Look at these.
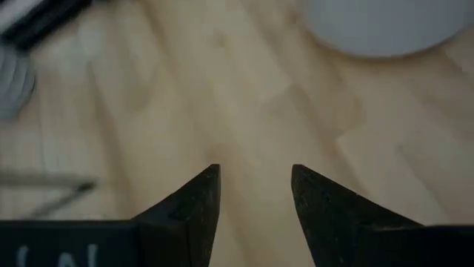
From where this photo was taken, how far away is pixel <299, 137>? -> approx. 26.4cm
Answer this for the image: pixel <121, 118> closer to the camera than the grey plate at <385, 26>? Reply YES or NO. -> NO
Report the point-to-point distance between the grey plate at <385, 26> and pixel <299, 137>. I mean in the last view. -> approx. 15.8cm
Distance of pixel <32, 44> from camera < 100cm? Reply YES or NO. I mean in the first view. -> YES
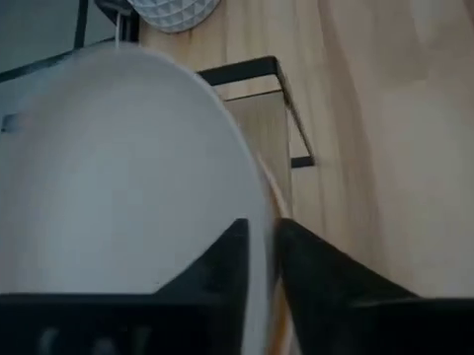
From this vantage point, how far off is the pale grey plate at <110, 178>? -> approx. 15.6cm
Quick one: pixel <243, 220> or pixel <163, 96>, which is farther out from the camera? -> pixel <163, 96>
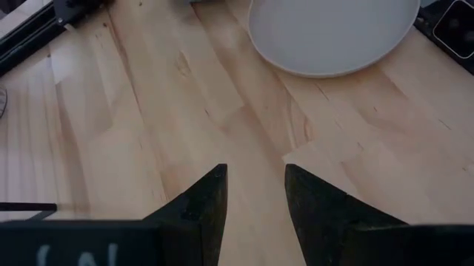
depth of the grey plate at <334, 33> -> approx. 28.5cm
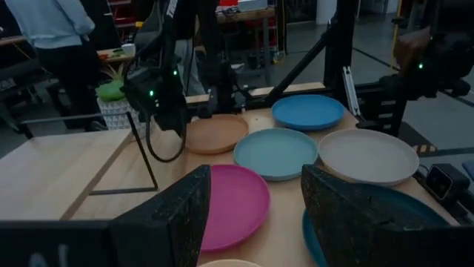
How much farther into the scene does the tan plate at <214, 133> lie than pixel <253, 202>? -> approx. 24.6cm
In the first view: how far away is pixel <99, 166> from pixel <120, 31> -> approx. 22.9cm
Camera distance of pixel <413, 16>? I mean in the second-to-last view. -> approx. 24.3cm
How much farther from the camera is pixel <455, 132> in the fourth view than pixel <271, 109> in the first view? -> 185.7cm
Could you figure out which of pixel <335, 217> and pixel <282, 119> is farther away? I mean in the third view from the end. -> pixel <335, 217>
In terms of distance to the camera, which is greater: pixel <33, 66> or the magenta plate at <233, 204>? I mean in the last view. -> pixel <33, 66>
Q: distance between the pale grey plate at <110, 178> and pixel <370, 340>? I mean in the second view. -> approx. 13.7cm
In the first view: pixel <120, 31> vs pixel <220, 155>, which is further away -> pixel <120, 31>
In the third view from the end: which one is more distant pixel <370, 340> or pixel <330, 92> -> pixel <330, 92>
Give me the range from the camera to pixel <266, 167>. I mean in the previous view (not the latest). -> approx. 25.9cm
